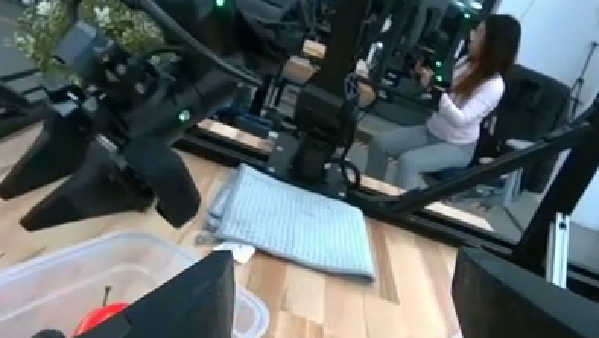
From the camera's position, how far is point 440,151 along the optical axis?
2.44 meters

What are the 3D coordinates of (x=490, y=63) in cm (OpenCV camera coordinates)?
(91.4, -50.5, 237.2)

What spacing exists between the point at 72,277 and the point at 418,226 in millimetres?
565

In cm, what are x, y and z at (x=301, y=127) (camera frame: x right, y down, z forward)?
(0.3, -6.0, 71.2)

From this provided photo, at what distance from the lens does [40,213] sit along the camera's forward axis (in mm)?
325

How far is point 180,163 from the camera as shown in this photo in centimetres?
32.1

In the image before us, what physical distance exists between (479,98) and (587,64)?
2825 mm

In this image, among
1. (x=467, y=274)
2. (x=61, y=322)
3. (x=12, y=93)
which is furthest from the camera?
(x=12, y=93)

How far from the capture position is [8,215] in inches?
17.18

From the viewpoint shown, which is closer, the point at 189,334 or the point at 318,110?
the point at 189,334

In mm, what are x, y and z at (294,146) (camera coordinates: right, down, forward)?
(-9, -36, 828)

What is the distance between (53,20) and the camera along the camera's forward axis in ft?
1.62

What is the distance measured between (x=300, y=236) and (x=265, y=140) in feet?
0.98

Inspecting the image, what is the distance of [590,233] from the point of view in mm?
4164

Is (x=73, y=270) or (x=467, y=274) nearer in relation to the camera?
(x=467, y=274)

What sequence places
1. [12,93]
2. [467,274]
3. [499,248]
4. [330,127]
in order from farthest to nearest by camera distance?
[499,248] > [330,127] > [12,93] > [467,274]

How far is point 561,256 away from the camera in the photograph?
704mm

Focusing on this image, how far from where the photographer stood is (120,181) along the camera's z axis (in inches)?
13.52

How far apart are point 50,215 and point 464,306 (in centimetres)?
30.6

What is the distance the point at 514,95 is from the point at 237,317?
8.973 feet

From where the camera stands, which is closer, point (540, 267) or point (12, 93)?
point (12, 93)

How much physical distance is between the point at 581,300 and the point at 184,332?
0.06 meters

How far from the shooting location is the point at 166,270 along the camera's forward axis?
0.33 meters
